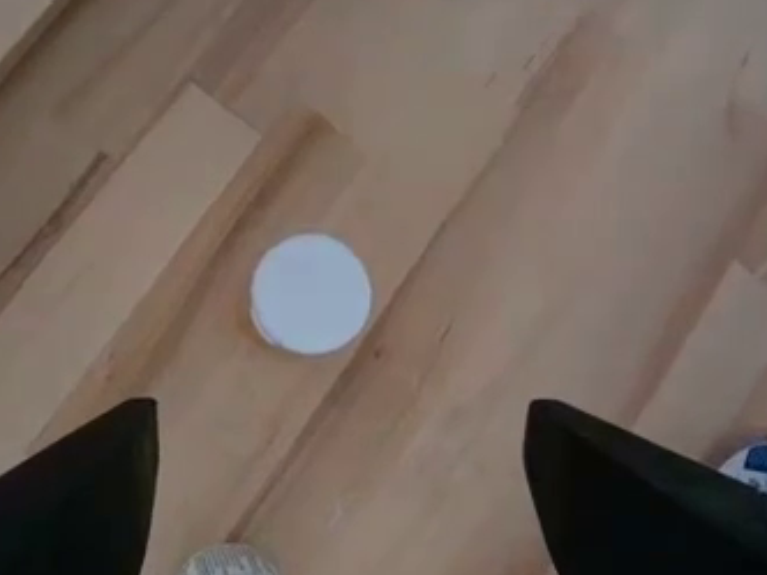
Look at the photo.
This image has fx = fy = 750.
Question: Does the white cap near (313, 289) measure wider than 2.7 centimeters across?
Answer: Yep

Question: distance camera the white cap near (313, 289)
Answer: 27.9 centimeters

